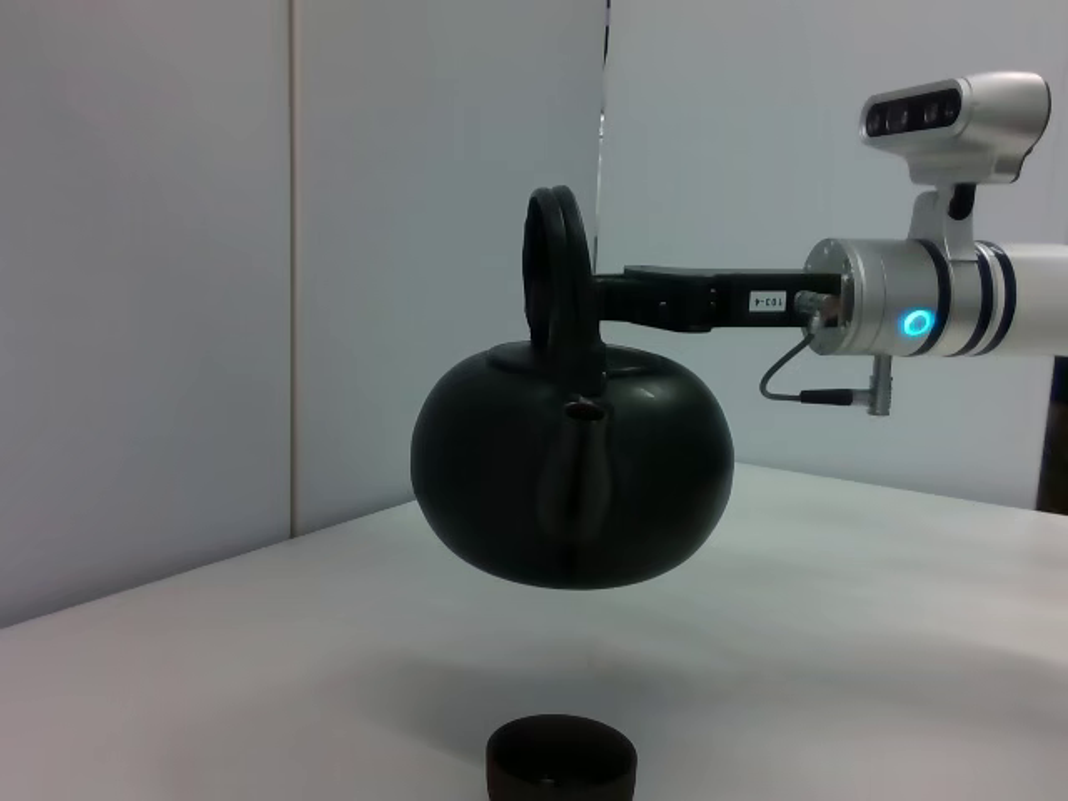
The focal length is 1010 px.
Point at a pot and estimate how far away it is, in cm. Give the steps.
Location: (563, 758)
Edges: (486, 757), (636, 757)
Size in the image = 636 - 486 = 150 px
Real size ≈ 5.0 cm
Distance = focal length · real size / size in the image = 1010 · 5.0 / 150 = 33.7 cm
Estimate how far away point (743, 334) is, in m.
0.926
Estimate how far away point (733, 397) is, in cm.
93.8
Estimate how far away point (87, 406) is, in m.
0.533
